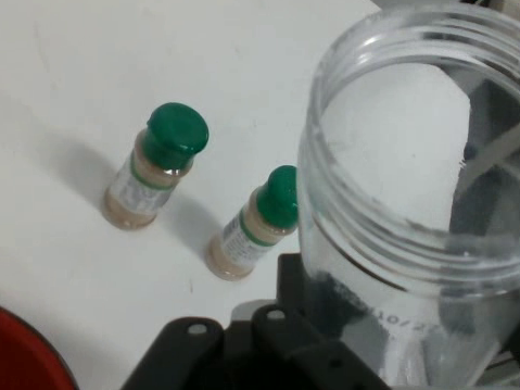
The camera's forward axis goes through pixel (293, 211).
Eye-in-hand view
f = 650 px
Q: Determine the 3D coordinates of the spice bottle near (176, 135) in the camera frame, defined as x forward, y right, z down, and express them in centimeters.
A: 38.2, -6.8, -4.4
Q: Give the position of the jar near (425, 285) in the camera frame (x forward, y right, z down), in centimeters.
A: 14.3, 2.9, 1.6
